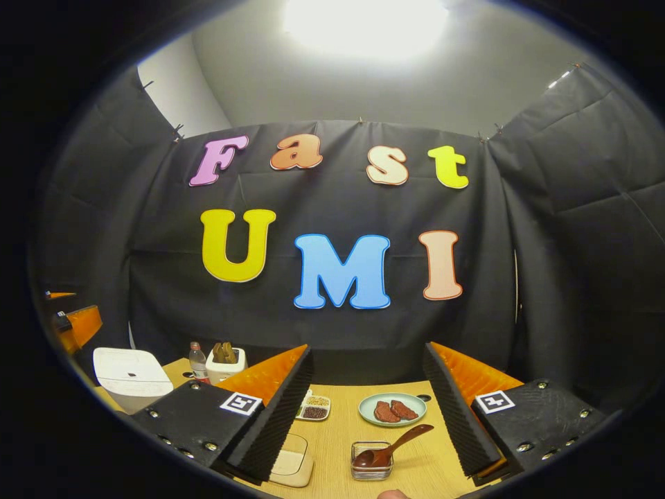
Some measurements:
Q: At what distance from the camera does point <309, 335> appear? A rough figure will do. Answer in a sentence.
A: I'd estimate 0.74 meters.
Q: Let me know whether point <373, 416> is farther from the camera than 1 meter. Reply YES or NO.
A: NO
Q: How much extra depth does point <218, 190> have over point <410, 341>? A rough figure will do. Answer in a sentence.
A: Point <218, 190> is 0.16 meters farther back.
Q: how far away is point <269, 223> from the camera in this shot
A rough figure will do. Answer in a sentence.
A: Its depth is about 0.83 meters.
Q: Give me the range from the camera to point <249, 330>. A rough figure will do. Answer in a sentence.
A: It's 0.75 meters away.
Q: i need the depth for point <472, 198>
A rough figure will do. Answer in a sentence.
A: I'd say 0.84 meters.
